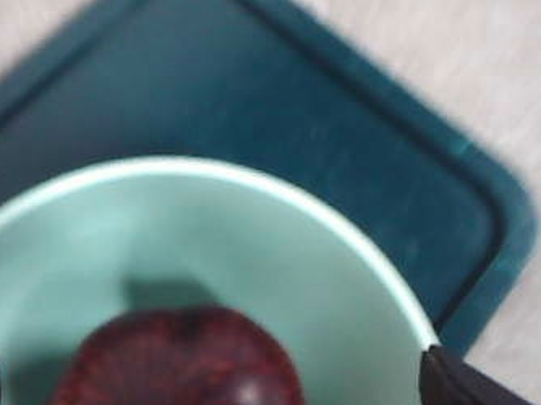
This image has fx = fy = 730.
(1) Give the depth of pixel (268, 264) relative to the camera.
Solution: 0.195 m or so.
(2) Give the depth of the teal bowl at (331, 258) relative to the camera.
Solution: 0.182 m or so.
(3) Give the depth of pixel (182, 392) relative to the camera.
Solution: 0.153 m or so.
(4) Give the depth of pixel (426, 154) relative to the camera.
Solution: 0.248 m or so.
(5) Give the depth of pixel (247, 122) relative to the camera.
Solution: 0.241 m or so.
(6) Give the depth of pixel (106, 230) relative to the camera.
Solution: 0.185 m or so.
